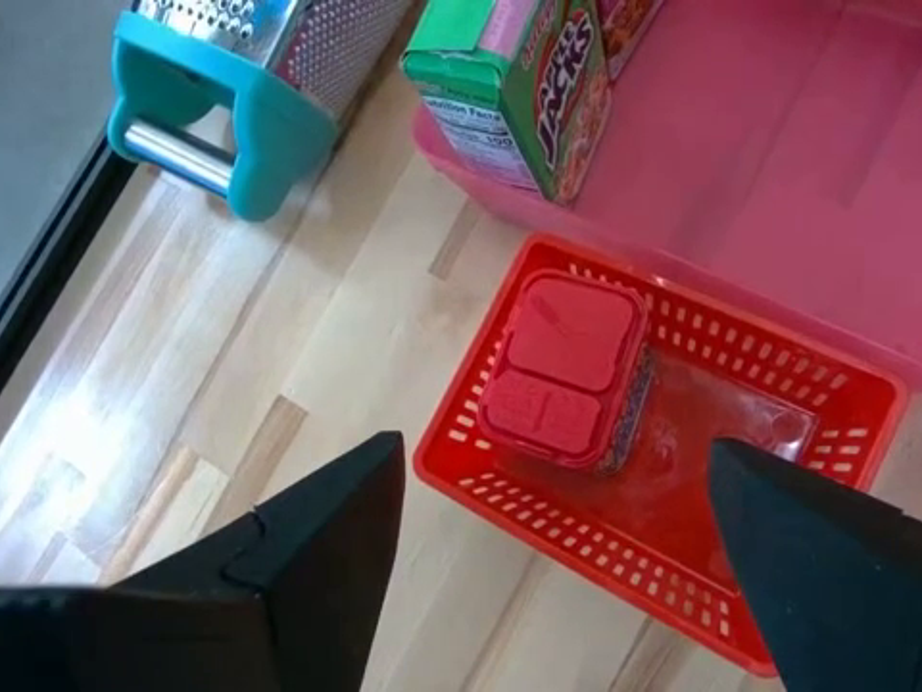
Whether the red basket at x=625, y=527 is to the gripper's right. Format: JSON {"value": true}
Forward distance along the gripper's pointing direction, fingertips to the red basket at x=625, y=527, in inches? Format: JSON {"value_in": 5}
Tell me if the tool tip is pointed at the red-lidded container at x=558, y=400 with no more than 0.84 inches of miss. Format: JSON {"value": false}
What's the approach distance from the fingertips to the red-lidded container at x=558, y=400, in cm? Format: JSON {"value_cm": 10}
